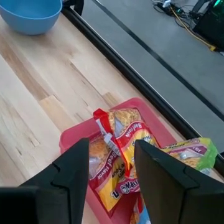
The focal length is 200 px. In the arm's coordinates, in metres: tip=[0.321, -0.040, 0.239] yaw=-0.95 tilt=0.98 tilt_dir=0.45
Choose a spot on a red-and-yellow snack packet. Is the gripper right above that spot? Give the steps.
Red-and-yellow snack packet: pixel (114, 161)
Spot straight below the gripper: (59, 214)
Gap right in the picture ~ 0.075 m
Gap up in the picture ~ 0.073 m
Picture right, in the arm's axes = (cos(yaw), sin(yaw)) = (cos(-0.95), sin(-0.95)) = (0.582, -0.813)
Picture up, in the arm's axes = (-sin(yaw), cos(yaw)) = (0.813, 0.582)
Move = gap right * picture right + gap up * picture up = 0.075 * (0.582, -0.813) + 0.073 * (0.813, 0.582) = (0.103, -0.018) m
New position = tip + move = (0.321, -0.040) + (0.103, -0.018) = (0.424, -0.058) m
Length of the move = sqrt(0.103**2 + (-0.018)**2) = 0.105 m
Lined up (within 0.02 m)? 0.105 >= 0.02, so no
